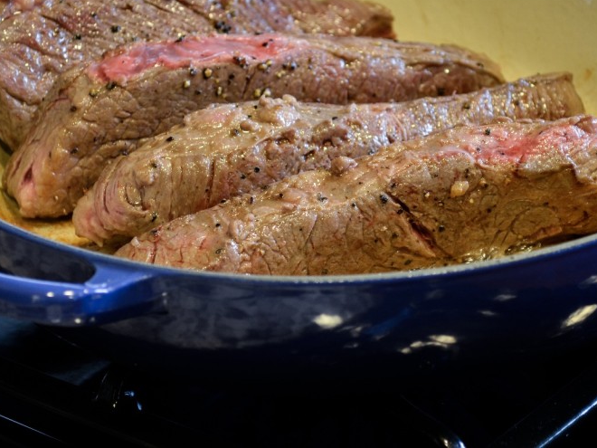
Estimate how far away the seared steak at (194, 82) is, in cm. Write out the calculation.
Edge pixels: (12, 197), (485, 56)
Actual size ≈ 17.0 cm
Size in the image = sqrt((485 - 12)^2 + (197 - 56)^2) = 494 px
Focal length ≈ 2270 px
Distance = focal length * actual size / size in the image = 2270 * 17.0 / 494 = 78.1 cm
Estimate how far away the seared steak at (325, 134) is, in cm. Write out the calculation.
Edge pixels: (71, 215), (569, 73)
Actual size ≈ 17.0 cm
Size in the image = sqrt((569 - 71)^2 + (215 - 73)^2) = 518 px
Distance = focal length * actual size / size in the image = 2270 * 17.0 / 518 = 74.5 cm
